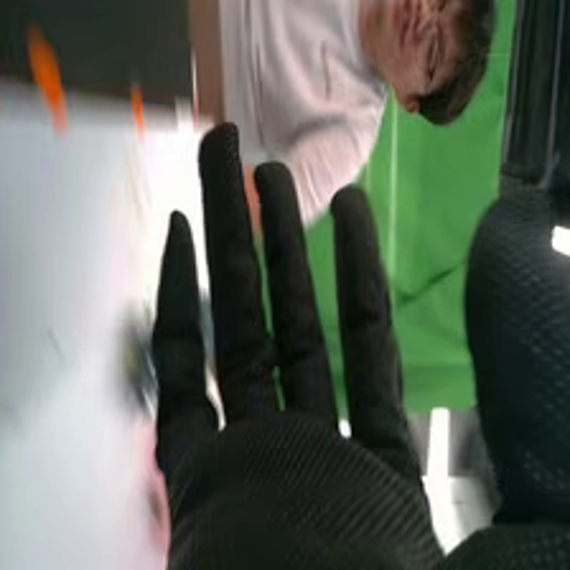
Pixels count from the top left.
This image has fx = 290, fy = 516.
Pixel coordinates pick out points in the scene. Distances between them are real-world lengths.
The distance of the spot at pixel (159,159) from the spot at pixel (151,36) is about 2.4 in.
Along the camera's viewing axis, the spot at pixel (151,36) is 10.2 in out.
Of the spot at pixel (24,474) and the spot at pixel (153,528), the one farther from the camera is the spot at pixel (153,528).
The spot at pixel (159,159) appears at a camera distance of 10.7 in.
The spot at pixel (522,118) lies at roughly 99.2 in from the camera.
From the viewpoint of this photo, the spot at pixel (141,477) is 9.3 in away.
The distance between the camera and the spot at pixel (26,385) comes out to 5.7 in.
